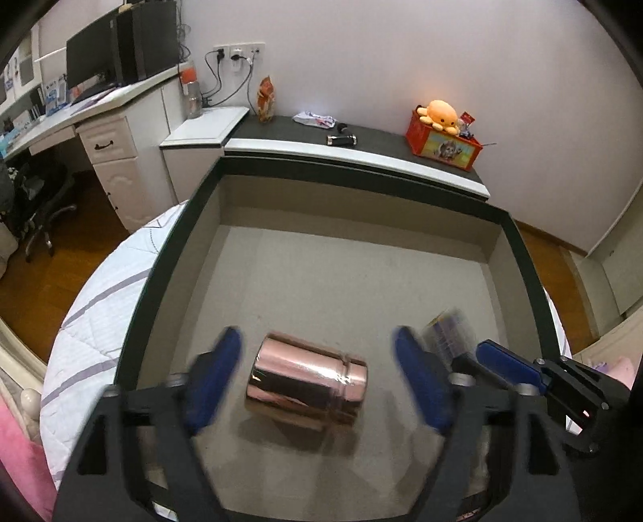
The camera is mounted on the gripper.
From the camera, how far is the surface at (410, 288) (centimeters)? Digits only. 19.4
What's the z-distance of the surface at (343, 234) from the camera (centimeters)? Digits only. 21.7
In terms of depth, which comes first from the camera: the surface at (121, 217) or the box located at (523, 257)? box located at (523, 257)
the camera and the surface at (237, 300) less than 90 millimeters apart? No
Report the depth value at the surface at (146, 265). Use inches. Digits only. 7.0
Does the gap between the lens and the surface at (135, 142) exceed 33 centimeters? Yes
